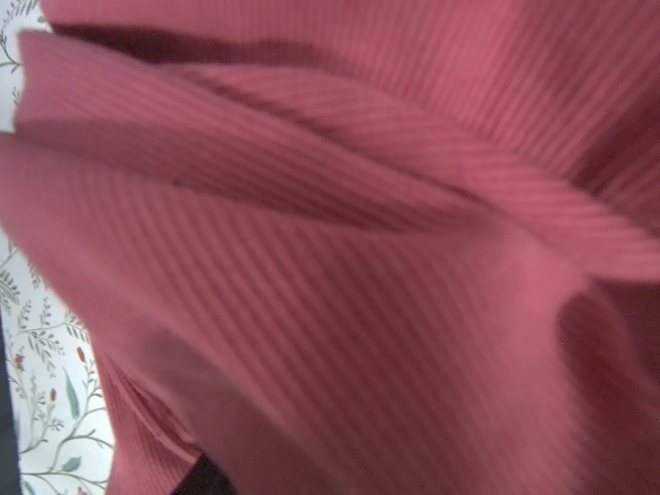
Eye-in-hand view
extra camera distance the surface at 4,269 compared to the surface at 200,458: 5.2 inches
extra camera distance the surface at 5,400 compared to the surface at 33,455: 1.2 inches
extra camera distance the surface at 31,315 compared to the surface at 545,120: 5.4 inches
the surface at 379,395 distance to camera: 1.7 inches
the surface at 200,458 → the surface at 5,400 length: 12.4 inches
